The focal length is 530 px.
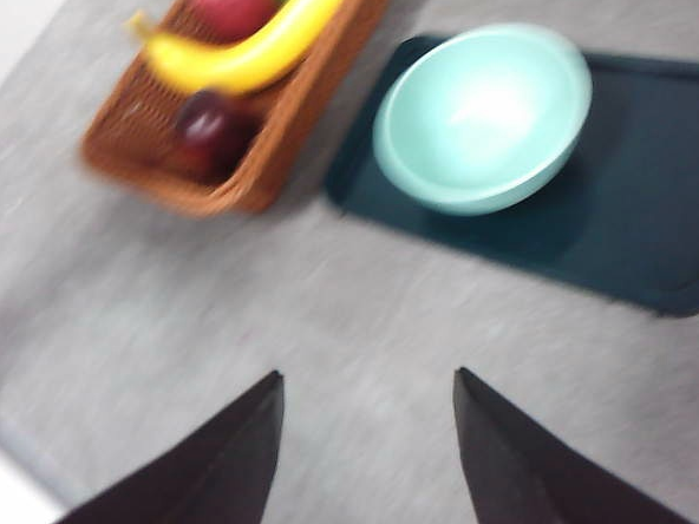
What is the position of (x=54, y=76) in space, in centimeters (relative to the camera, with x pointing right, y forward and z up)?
(-34.6, 63.8, 21.9)

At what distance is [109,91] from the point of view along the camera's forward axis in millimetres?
580

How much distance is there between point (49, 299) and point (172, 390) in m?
0.17

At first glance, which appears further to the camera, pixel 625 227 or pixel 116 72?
pixel 116 72

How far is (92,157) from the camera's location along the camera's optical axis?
43.9 centimetres

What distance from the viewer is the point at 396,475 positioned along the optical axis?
304 mm

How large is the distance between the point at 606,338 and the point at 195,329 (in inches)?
11.03

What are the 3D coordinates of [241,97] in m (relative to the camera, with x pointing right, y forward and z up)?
(-0.095, 0.475, 0.146)

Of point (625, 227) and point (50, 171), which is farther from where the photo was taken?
point (50, 171)

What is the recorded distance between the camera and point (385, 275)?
361 millimetres

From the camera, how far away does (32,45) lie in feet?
2.28

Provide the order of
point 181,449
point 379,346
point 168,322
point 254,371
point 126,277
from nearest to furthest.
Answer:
point 181,449 → point 379,346 → point 254,371 → point 168,322 → point 126,277

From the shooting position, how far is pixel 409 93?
0.35 meters

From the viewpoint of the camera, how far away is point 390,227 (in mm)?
371

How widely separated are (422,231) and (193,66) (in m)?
0.24

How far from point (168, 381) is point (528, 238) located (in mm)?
271

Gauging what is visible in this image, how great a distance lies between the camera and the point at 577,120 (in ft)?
0.94

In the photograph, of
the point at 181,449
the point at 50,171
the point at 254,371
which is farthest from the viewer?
the point at 50,171

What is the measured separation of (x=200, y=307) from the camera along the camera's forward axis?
411 mm

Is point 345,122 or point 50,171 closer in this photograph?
point 345,122

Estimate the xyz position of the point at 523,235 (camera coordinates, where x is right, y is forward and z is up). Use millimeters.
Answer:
(109, 332, 17)

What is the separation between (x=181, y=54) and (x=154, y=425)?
292 millimetres

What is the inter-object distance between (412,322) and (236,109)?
0.21 meters
